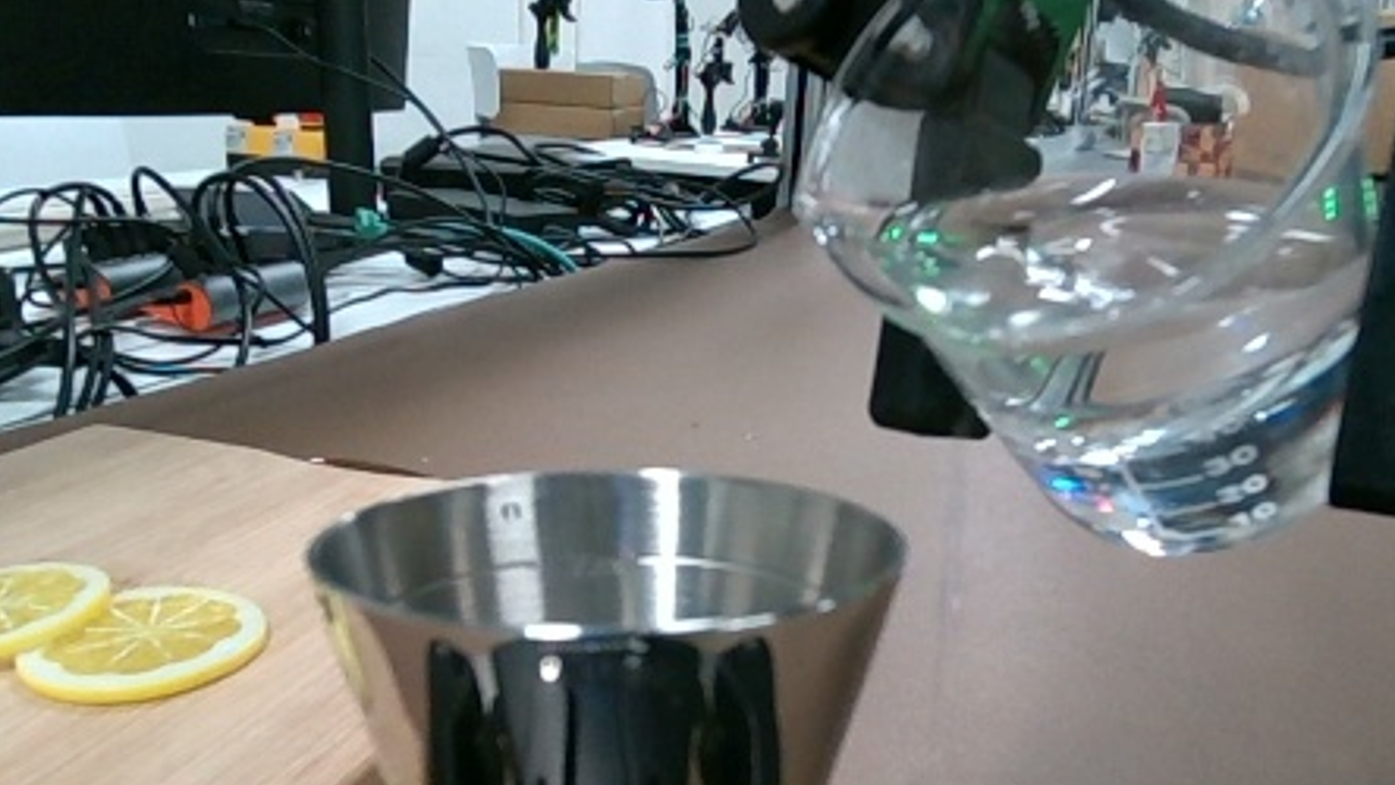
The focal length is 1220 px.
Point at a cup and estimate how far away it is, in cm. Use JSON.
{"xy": [1142, 328], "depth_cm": 16.1}
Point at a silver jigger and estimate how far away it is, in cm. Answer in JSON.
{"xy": [604, 667], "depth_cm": 7.8}
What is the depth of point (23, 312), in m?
0.623
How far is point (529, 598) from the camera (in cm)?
11.4
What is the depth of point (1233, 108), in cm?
16.4
